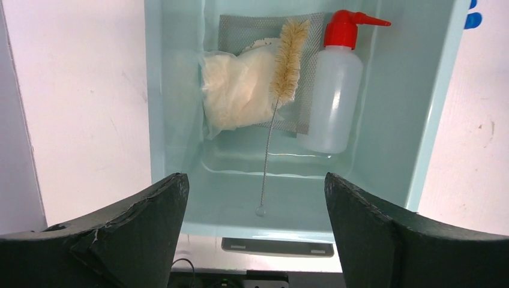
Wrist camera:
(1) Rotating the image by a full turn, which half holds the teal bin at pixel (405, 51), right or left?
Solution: Right.
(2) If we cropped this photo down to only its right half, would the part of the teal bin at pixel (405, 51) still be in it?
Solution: Yes.
